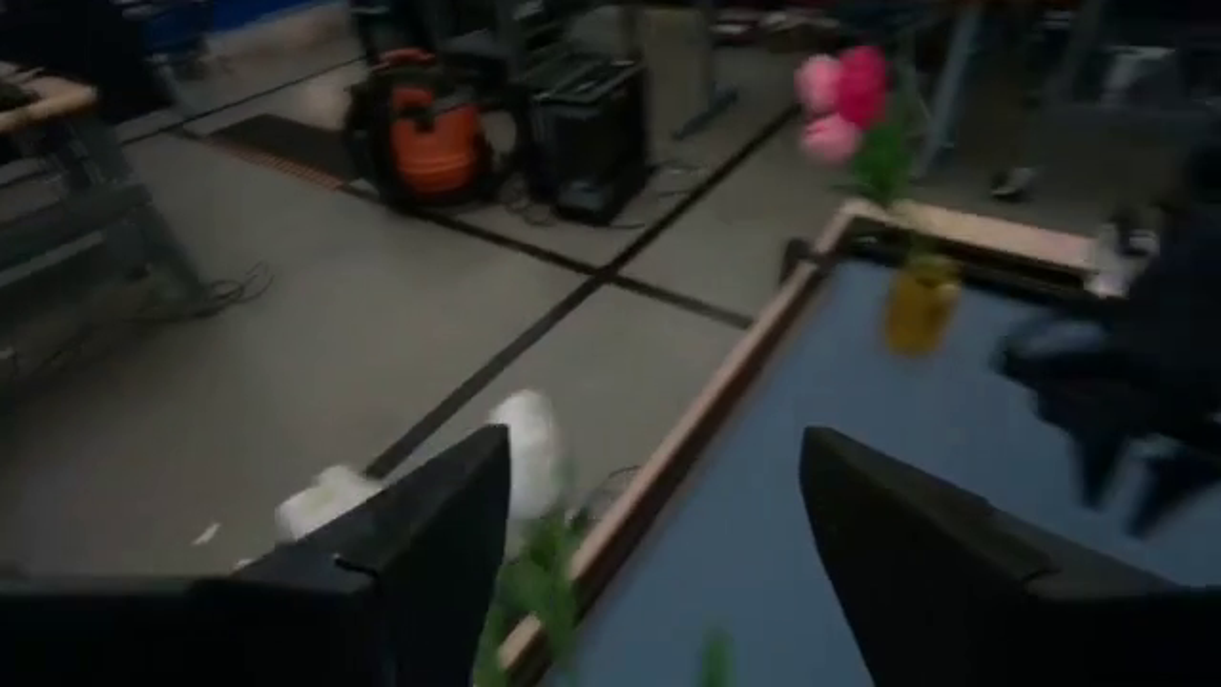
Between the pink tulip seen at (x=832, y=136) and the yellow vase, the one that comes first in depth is the pink tulip.
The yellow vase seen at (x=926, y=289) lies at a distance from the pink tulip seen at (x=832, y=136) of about 9.4 inches.
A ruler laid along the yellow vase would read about 4.5 inches.
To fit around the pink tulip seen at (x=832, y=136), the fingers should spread 1.8 inches.
